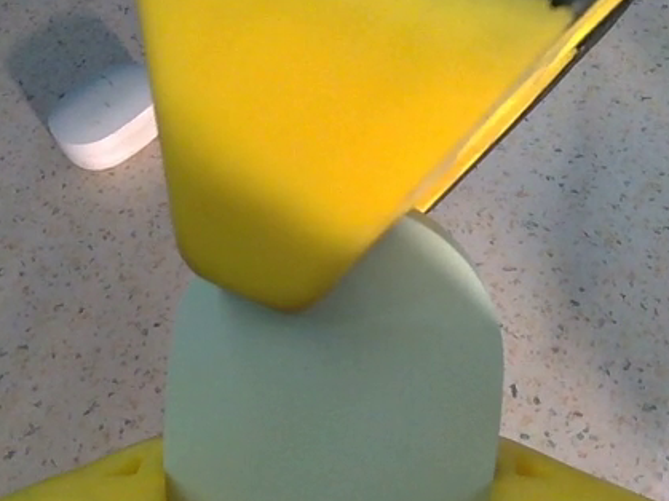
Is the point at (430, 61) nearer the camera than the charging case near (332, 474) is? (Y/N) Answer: Y
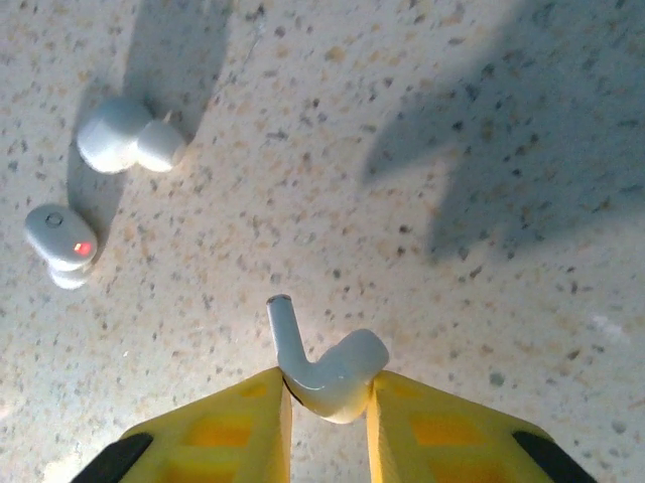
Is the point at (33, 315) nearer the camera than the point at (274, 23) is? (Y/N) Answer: N
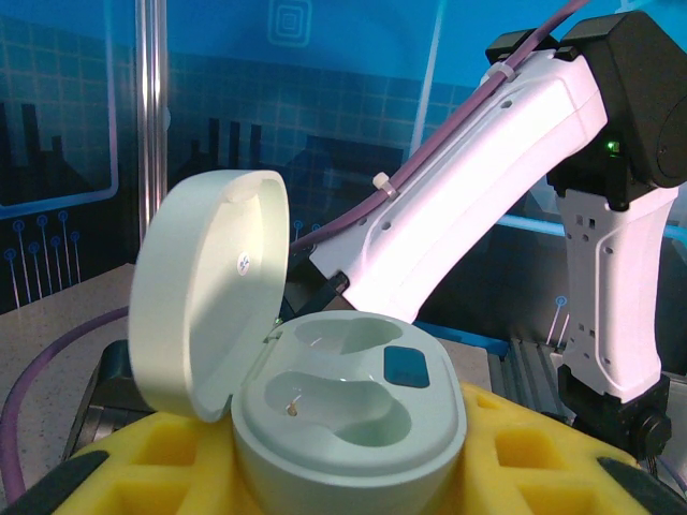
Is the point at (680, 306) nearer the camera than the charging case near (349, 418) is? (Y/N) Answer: N
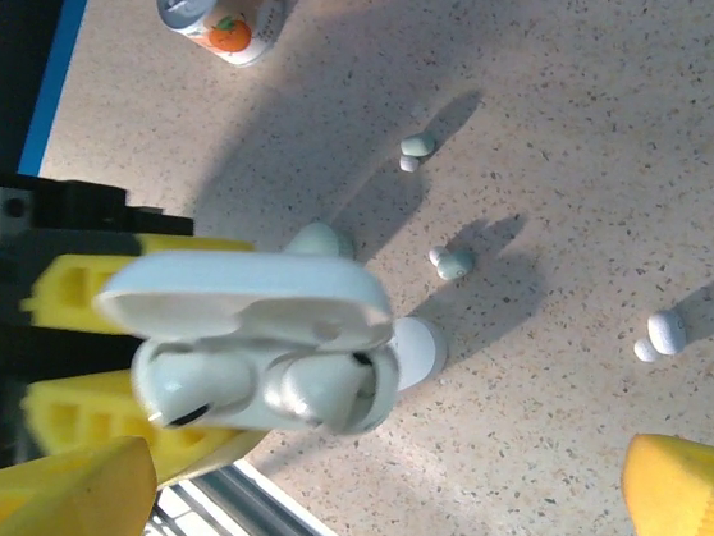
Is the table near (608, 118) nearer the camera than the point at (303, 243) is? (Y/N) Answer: Y
